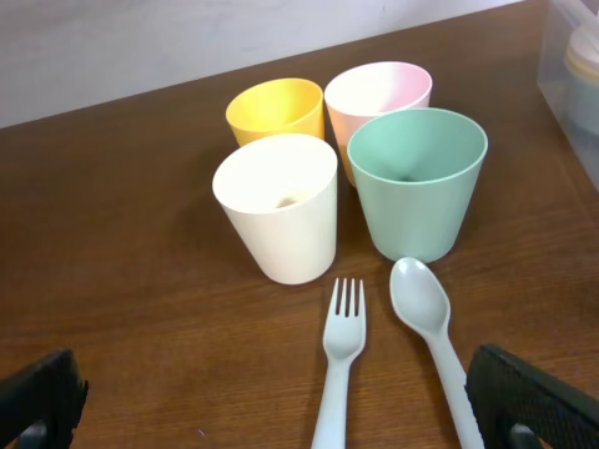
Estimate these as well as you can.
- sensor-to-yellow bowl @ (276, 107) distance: 34.6 centimetres
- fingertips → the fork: 16.6 centimetres
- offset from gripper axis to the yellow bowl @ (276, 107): left 0.4 centimetres and up 1.0 centimetres
